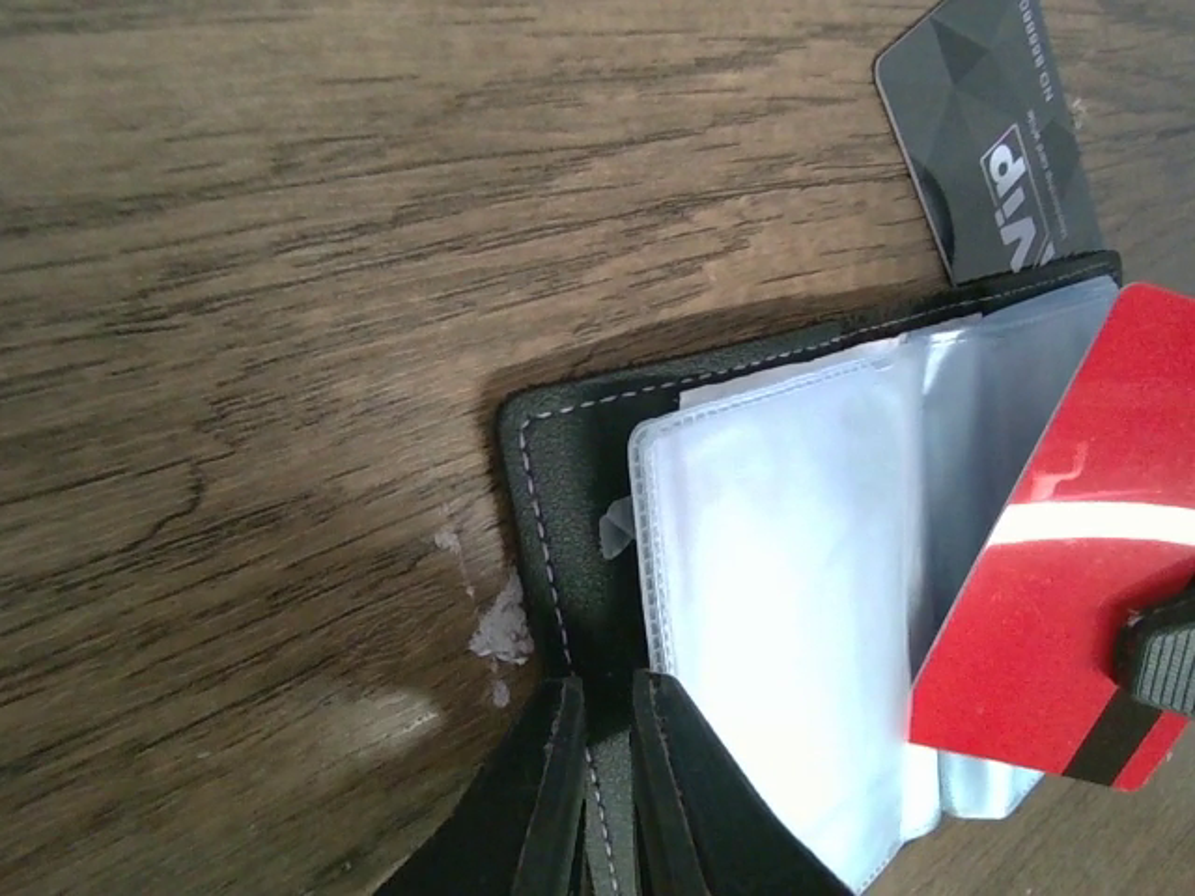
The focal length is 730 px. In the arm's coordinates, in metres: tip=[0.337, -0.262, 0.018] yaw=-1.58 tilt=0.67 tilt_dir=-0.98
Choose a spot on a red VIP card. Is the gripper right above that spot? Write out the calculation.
Red VIP card: at (1089, 546)
Spot straight below the gripper: (594, 710)
Gap right in the picture ≈ 0.082 m
Gap up in the picture ≈ 0.017 m
Picture right, in the arm's axes = (cos(yaw), sin(yaw)) = (cos(-1.58), sin(-1.58)) = (-0.009, -1.000)
Picture up, in the arm's axes = (-sin(yaw), cos(yaw)) = (1.000, -0.009)
Move = gap right × picture right + gap up × picture up = 0.082 × (-0.009, -1.000) + 0.017 × (1.000, -0.009) = (0.016, -0.082) m
Target = tip + move = (0.337, -0.262) + (0.016, -0.082) = (0.353, -0.344) m
Distance to move = √(0.016² + (-0.082)²) = 0.084 m
Lined up (within 0.02 m)? 0.084 ≥ 0.02, so no
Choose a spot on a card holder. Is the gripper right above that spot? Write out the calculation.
Card holder: at (566, 430)
Spot straight below the gripper: (594, 710)
Gap right in the picture ≈ -0.004 m
Gap up in the picture ≈ 0.038 m
Picture right, in the arm's axes = (cos(yaw), sin(yaw)) = (cos(-1.58), sin(-1.58)) = (-0.009, -1.000)
Picture up, in the arm's axes = (-sin(yaw), cos(yaw)) = (1.000, -0.009)
Move = gap right × picture right + gap up × picture up = -0.004 × (-0.009, -1.000) + 0.038 × (1.000, -0.009) = (0.038, 0.004) m
Target = tip + move = (0.337, -0.262) + (0.038, 0.004) = (0.375, -0.258) m
Distance to move = √(0.038² + 0.004²) = 0.038 m
Lined up (within 0.02 m)? 0.038 ≥ 0.02, so no
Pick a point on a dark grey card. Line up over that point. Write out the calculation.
Dark grey card: at (968, 83)
Spot straight below the gripper: (594, 710)
Gap right in the picture ≈ 0.083 m
Gap up in the picture ≈ 0.100 m
Picture right, in the arm's axes = (cos(yaw), sin(yaw)) = (cos(-1.58), sin(-1.58)) = (-0.009, -1.000)
Picture up, in the arm's axes = (-sin(yaw), cos(yaw)) = (1.000, -0.009)
Move = gap right × picture right + gap up × picture up = 0.083 × (-0.009, -1.000) + 0.100 × (1.000, -0.009) = (0.099, -0.084) m
Target = tip + move = (0.337, -0.262) + (0.099, -0.084) = (0.436, -0.346) m
Distance to move = √(0.099² + (-0.084)²) = 0.130 m
Lined up to begin with (within 0.02 m)? 0.130 ≥ 0.02, so no
